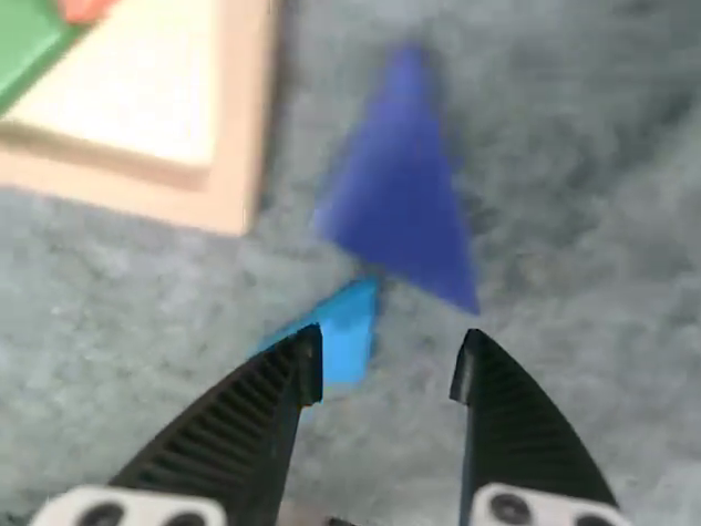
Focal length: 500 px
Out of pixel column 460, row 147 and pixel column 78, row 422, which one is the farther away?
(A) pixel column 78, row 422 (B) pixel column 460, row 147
(A)

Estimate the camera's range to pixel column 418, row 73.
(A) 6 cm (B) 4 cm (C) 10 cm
(C)

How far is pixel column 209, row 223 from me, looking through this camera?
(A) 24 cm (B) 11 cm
(B)

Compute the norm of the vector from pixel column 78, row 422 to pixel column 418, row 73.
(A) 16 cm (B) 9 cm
(A)

